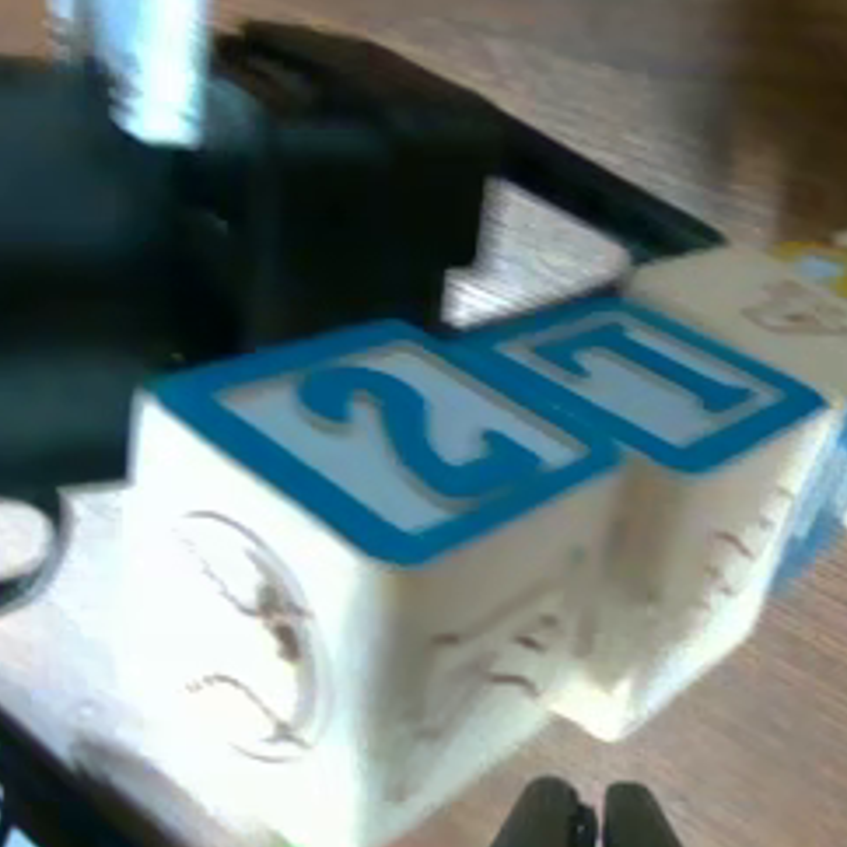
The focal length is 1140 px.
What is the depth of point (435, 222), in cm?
13.2
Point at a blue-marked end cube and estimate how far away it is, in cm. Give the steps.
Position in the image: (635, 376)
Edges: (506, 322), (773, 437)
Span in pixels = sqrt((773 - 506)^2 + (437 - 322)^2) = 291 px
True span: about 2.9 cm
Distance from the camera = focal length * true span / span in pixels = 1140 * 2.9 / 291 = 11.4 cm
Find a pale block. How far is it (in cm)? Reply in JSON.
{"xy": [369, 512], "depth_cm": 8.2}
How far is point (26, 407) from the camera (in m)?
0.132
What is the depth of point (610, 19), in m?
0.227
